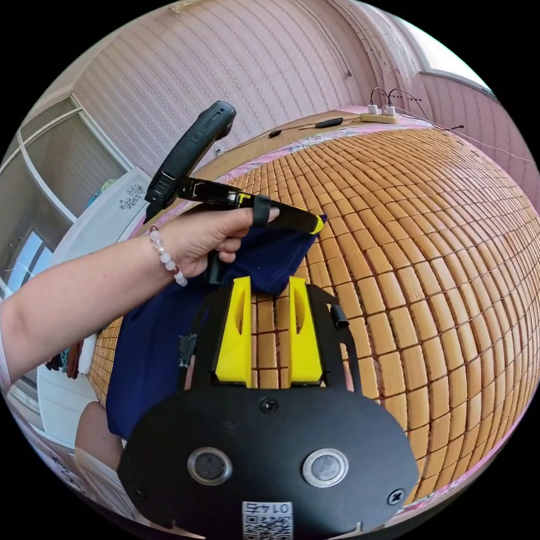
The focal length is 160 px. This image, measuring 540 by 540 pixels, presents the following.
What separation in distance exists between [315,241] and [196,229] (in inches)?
6.59

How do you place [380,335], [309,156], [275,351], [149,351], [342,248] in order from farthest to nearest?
1. [309,156]
2. [149,351]
3. [342,248]
4. [275,351]
5. [380,335]

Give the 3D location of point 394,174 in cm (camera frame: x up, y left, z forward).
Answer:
(20.6, -26.1, 24.6)

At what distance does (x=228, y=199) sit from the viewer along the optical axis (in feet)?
0.526

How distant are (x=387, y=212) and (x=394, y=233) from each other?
0.049m

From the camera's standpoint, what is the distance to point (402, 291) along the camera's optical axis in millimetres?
142

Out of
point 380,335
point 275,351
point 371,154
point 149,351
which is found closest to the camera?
point 380,335

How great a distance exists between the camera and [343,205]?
10.12 inches

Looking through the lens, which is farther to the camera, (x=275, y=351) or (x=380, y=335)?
(x=275, y=351)

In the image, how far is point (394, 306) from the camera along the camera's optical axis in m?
0.139

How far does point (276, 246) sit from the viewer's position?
25.1 centimetres

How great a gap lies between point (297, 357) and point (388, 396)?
0.420 feet

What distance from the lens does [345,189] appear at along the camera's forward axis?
0.280 metres

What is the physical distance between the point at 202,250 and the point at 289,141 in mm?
809

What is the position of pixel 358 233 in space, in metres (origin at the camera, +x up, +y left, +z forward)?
(0.055, -0.128, 0.212)

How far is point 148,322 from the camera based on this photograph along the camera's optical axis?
1.039 ft

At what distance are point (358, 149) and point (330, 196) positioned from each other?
0.268m

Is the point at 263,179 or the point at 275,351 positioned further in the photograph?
the point at 263,179

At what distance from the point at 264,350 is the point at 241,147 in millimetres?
1495

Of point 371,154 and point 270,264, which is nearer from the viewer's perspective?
point 270,264

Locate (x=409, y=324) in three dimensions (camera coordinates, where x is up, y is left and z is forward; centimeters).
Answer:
(-5.3, -14.1, 12.1)

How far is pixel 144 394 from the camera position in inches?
7.96

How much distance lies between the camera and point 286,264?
0.741 ft
